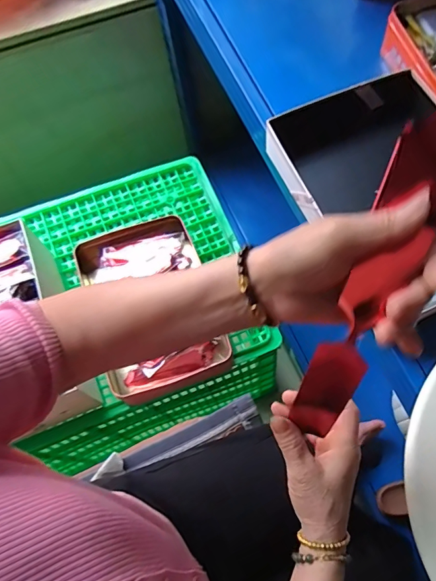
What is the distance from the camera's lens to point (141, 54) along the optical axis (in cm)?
112.6

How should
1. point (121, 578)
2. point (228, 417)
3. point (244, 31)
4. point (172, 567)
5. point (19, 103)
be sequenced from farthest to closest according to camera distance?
point (19, 103)
point (244, 31)
point (228, 417)
point (172, 567)
point (121, 578)

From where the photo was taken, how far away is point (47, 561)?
0.738ft

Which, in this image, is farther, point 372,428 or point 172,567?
point 372,428

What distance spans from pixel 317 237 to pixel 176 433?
433 mm

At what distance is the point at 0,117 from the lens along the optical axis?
1.218m

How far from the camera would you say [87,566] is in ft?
0.771

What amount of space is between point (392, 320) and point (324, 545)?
0.653 feet

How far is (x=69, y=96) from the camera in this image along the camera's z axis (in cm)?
121.6

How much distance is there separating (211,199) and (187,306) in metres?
0.607

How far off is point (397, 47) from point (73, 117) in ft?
3.089

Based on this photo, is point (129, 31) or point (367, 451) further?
point (129, 31)

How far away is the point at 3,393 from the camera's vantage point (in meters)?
0.293

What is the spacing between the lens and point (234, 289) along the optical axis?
0.282 metres

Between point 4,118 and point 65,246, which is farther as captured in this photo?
point 4,118

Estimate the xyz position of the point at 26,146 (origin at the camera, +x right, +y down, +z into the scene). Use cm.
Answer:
(-53.6, -39.0, 135.1)

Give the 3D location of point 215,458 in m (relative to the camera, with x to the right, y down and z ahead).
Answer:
(-0.001, 0.230, 0.523)

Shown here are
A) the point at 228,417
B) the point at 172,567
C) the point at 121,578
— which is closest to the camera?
the point at 121,578

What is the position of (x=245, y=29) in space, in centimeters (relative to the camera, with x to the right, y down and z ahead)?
(7.1, -53.2, 95.8)

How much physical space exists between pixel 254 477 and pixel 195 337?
11.53 inches

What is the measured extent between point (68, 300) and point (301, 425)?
8.49 inches

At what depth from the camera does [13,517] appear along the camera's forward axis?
239 mm

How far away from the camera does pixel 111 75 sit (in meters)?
1.179
